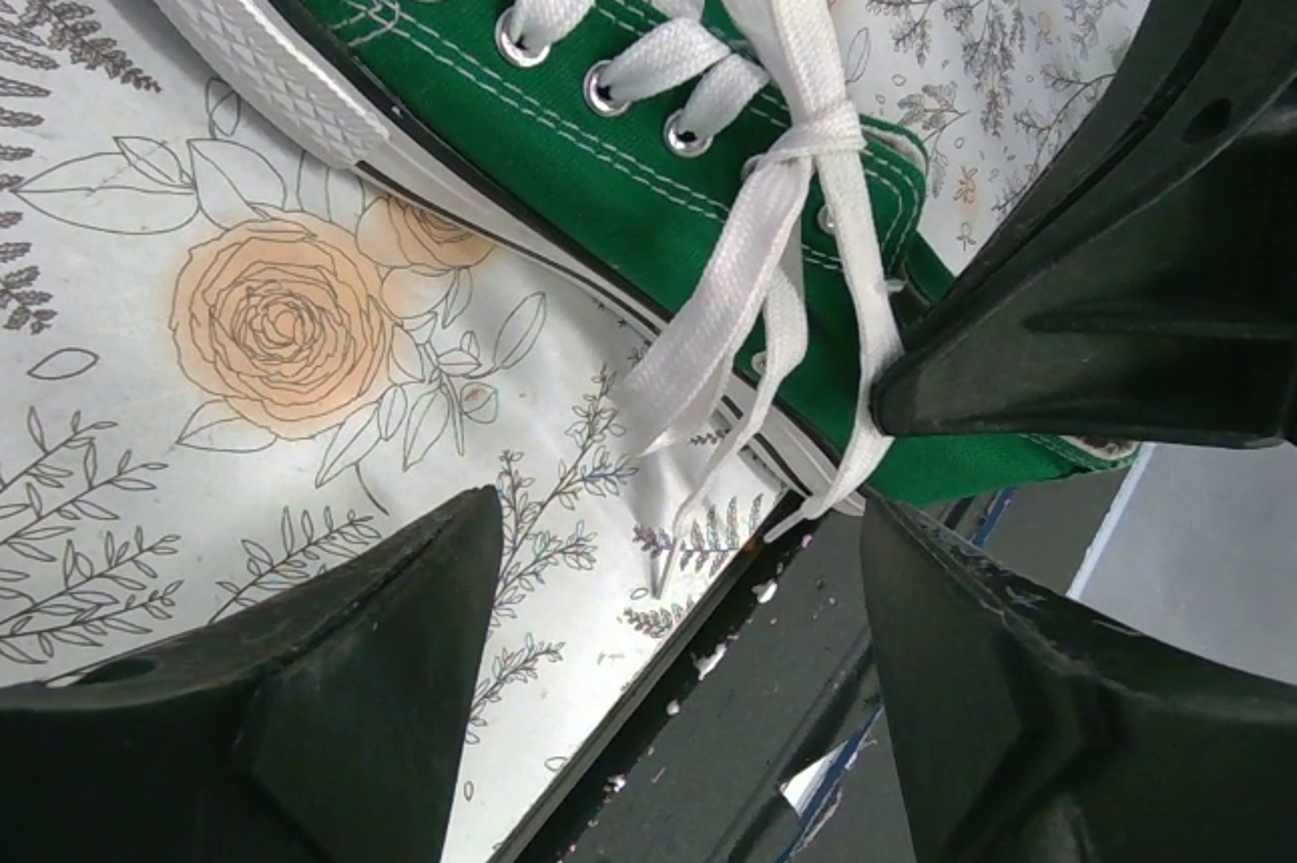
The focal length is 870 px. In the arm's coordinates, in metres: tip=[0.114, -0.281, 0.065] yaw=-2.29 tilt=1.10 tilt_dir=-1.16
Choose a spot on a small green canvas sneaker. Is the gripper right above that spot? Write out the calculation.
Small green canvas sneaker: at (573, 81)
Going straight down, the gripper lands at: (521, 508)
Error right in the picture: about -0.017 m (as if seen from straight overhead; perspective puts the point's pixel right of the landing spot)
Error up in the picture: about 0.077 m
Picture right, in the arm's axes = (cos(yaw), sin(yaw)) = (cos(-2.29), sin(-2.29)) = (-0.659, -0.752)
Picture up, in the arm's axes = (-sin(yaw), cos(yaw)) = (0.752, -0.659)
Move = error right * picture right + error up * picture up = -0.017 * (-0.659, -0.752) + 0.077 * (0.752, -0.659) = (0.069, -0.038) m
Goal = tip + move = (0.114, -0.281) + (0.069, -0.038) = (0.183, -0.319) m
Distance to move = sqrt(0.069^2 + (-0.038)^2) = 0.079 m
Lined up (within 0.02 m)? 0.079 >= 0.02, so no
